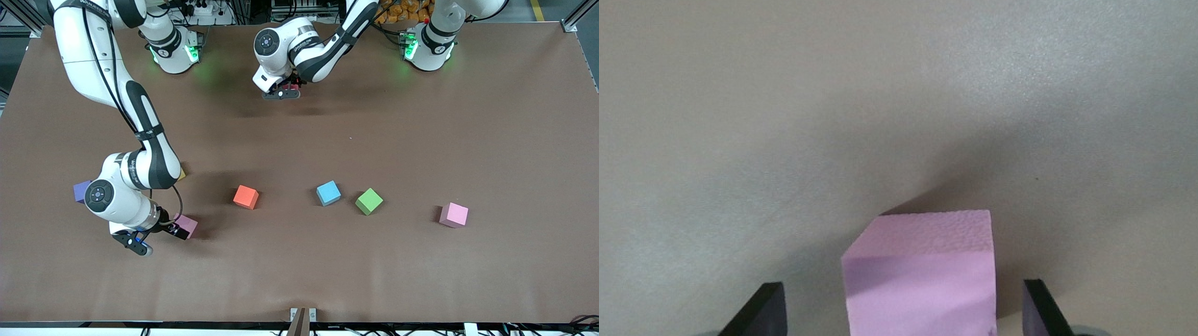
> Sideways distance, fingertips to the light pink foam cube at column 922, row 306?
Right: 0.7 centimetres.
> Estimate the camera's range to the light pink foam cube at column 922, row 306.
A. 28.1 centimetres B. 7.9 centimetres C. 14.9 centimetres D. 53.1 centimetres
C
